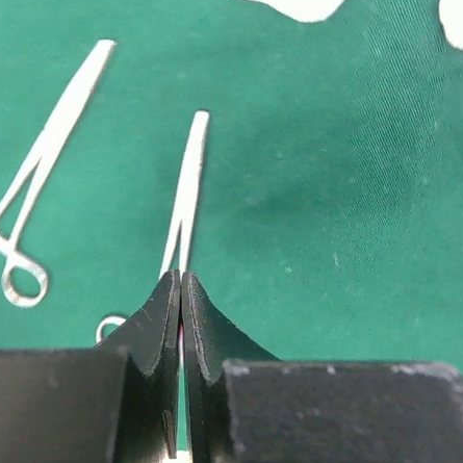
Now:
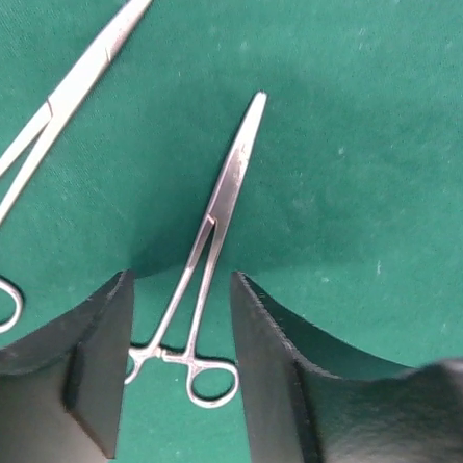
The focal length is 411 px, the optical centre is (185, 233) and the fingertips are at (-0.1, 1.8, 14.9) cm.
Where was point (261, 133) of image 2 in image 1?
[211, 143]
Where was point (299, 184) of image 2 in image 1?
[249, 184]
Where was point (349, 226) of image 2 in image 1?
[300, 220]
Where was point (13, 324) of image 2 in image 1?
[41, 298]
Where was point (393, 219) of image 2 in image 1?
[341, 214]
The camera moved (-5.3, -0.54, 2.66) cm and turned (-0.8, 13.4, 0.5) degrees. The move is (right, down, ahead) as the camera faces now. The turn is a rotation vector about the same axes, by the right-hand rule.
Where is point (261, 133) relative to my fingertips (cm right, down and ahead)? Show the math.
In image 1: (211, 143)
Lens distortion: small
Without the rotation = (211, 143) rotated by (0.8, -13.4, -0.5) degrees = (113, 136)
Disparity in x = 113 - 261 = -148 px
Pixels from centre = 113 - 185 = -72 px
Depth = (focal length × move right - pixels from centre × move ahead) / disparity = (411 × (-5.3) - (-72) × 2.66) / (-148) = (-2178.3 - (-191.52)) / (-148) = -1986.78 / (-148) = 13.4 cm
Right of the camera = (x - centre x) × depth / focal length = (261 - 185) × 13.4 / 411 = 2.5 cm
Down from the camera = (y - centre y) × depth / focal length = (133 - 233) × 13.4 / 411 = -3.3 cm
Offset = (right, down, depth) - fingertips = (2.5, -3.3, 13.4) - (-0.1, 1.8, 14.9) = (2.6, -5.1, -1.5) cm
Is that point where the fingertips would close? no
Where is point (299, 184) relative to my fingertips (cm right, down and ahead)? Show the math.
In image 1: (249, 184)
Lens distortion: small
Without the rotation = (249, 184) rotated by (0.8, -13.4, -0.5) degrees = (152, 178)
Disparity in x = 152 - 299 = -147 px
Pixels from centre = 152 - 185 = -33 px
Depth = (focal length × move right - pixels from centre × move ahead) / disparity = (411 × (-5.3) - (-33) × 2.66) / (-147) = (-2178.3 - (-87.78)) / (-147) = -2090.52 / (-147) = 14.2 cm
Right of the camera = (x - centre x) × depth / focal length = (299 - 185) × 14.2 / 411 = 3.9 cm
Down from the camera = (y - centre y) × depth / focal length = (184 - 233) × 14.2 / 411 = -1.7 cm
Offset = (right, down, depth) - fingertips = (3.9, -1.7, 14.2) - (-0.1, 1.8, 14.9) = (4.0, -3.5, -0.7) cm
Is that point where the fingertips would close? no
